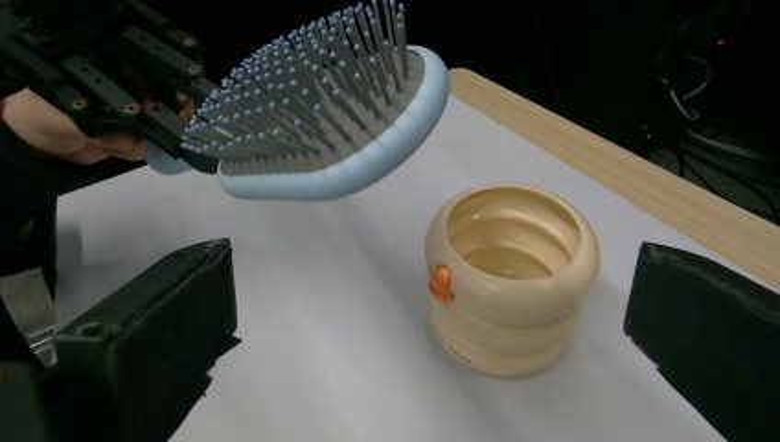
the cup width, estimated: 9.1 cm
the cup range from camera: 29.1 cm
